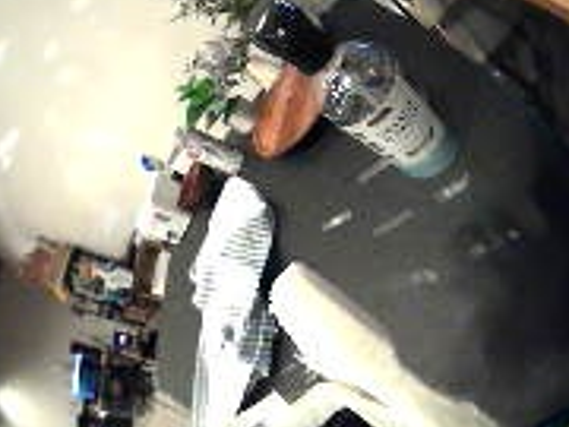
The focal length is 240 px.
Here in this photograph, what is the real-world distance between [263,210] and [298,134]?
14.8 centimetres

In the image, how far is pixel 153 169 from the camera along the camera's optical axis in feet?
2.511

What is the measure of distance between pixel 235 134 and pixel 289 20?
2.513 feet

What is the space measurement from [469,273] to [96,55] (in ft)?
3.714

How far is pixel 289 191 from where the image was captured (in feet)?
1.432

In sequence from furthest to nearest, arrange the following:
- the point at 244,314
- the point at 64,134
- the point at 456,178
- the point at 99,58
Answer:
the point at 64,134 → the point at 99,58 → the point at 244,314 → the point at 456,178

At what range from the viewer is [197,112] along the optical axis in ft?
1.855

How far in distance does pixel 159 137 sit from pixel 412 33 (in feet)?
3.465

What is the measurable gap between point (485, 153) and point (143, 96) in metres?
1.048

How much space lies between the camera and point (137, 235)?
174.0cm

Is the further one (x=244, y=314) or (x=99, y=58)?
(x=99, y=58)

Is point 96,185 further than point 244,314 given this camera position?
Yes

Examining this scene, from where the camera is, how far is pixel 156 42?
0.608m

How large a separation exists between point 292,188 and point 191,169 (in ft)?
1.697

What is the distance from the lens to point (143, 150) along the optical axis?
103.0cm

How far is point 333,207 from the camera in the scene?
33.7cm

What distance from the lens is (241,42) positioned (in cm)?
43.1

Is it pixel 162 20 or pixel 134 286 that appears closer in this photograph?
pixel 162 20

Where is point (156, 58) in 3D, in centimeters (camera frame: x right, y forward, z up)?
(-46.4, 65.9, 53.0)

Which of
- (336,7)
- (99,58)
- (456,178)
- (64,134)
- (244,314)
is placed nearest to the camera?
(456,178)

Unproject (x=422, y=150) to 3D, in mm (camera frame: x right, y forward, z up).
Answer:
(117, 182, 47)

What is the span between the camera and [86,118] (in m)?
0.823

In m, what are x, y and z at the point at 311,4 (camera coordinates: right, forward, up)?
(0.091, 0.527, 0.602)
